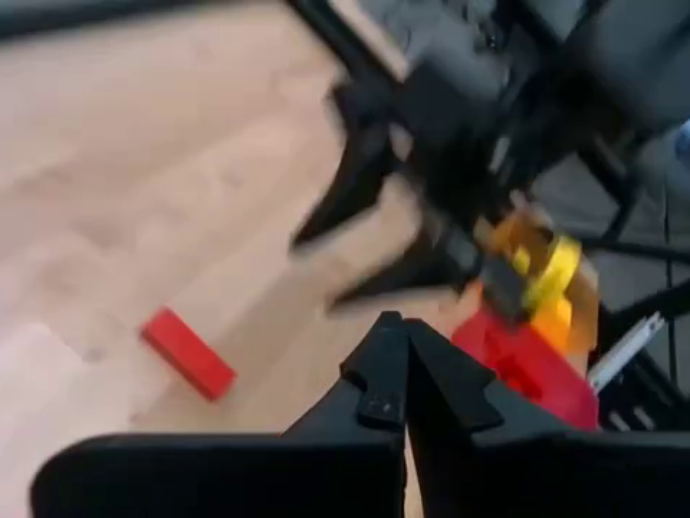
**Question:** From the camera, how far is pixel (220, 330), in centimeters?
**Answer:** 39.0 centimeters

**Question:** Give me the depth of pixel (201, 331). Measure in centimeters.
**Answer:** 38.1 centimeters

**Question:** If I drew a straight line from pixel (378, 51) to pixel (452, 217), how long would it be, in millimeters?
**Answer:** 581 millimeters

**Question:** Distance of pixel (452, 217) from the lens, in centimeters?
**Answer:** 26.3 centimeters

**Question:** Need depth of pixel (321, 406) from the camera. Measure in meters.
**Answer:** 0.066 meters

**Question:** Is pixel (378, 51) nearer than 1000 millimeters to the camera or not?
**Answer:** yes

